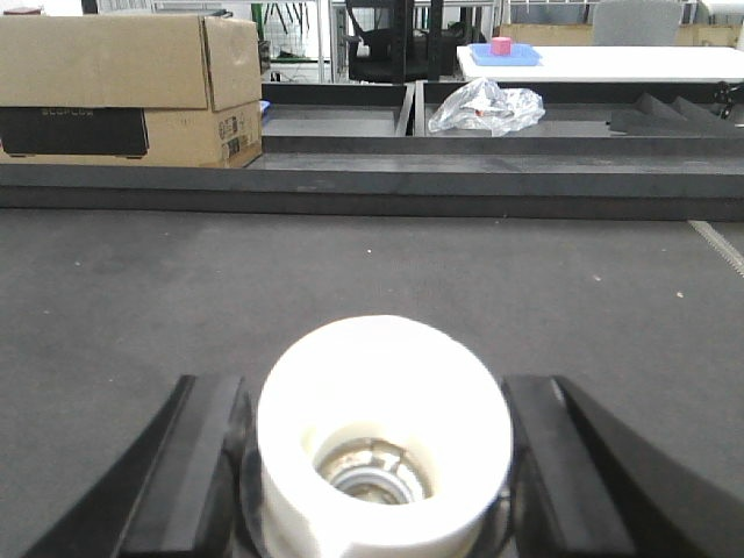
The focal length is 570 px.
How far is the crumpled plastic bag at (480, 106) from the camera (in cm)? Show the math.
Real span ≈ 26.5 cm
Edge pixels: (440, 105), (544, 109)
Apparent span = √((544 - 440)² + (109 - 105)²) = 104 px
Depth = focal length · real span / apparent span = 570 · 26.5 / 104 = 145.2 cm
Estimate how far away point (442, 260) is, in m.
0.79
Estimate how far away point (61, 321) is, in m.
0.68
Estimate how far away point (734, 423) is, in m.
0.53
